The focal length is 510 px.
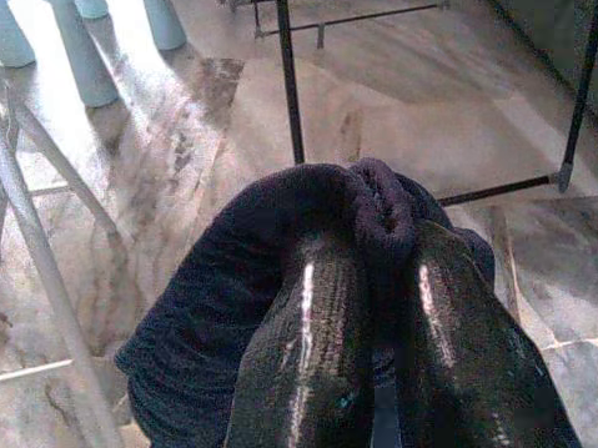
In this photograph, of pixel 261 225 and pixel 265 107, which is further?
pixel 265 107

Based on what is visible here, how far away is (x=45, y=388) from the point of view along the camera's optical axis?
783 millimetres

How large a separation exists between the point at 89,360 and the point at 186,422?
1.907 ft

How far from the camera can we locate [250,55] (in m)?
1.246

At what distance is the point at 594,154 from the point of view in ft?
3.487

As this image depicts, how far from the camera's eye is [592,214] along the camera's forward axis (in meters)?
0.964

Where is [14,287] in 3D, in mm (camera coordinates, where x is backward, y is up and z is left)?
(-881, -104, 468)

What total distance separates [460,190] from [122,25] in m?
0.944

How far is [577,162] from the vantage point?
1.049 m

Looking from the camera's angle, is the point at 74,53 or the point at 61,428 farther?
the point at 74,53

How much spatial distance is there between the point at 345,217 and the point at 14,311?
2.994 ft

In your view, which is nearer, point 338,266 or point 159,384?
point 338,266

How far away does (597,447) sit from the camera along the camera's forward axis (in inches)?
28.02

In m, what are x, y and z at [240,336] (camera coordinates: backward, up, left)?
(-0.108, -0.023, 0.012)

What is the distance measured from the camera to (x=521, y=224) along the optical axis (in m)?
0.942

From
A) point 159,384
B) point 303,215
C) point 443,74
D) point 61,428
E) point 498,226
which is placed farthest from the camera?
point 443,74

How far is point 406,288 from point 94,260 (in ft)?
3.016

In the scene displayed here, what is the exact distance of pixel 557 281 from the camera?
868 mm

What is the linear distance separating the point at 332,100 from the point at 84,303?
2.157 ft

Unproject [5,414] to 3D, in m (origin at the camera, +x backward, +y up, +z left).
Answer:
(-0.762, -0.270, 0.413)

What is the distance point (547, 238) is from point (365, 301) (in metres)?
0.968

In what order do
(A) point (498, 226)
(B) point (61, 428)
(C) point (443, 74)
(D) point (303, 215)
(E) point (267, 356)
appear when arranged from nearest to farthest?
(E) point (267, 356)
(D) point (303, 215)
(B) point (61, 428)
(A) point (498, 226)
(C) point (443, 74)

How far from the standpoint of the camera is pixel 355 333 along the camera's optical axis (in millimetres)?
64
